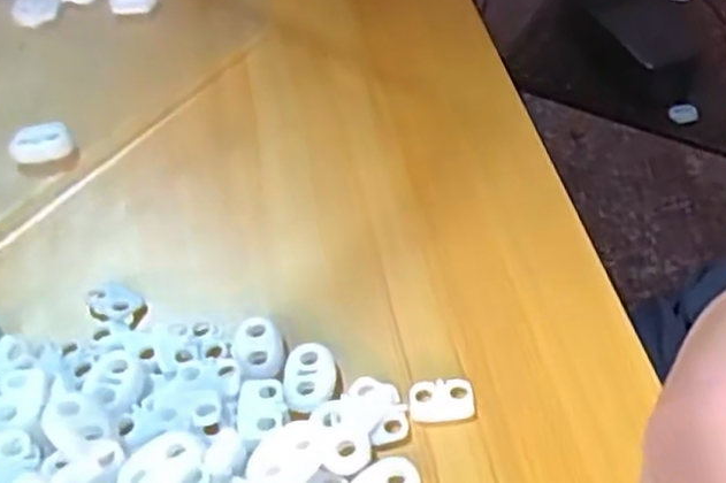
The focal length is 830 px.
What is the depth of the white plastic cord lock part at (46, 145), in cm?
31.4
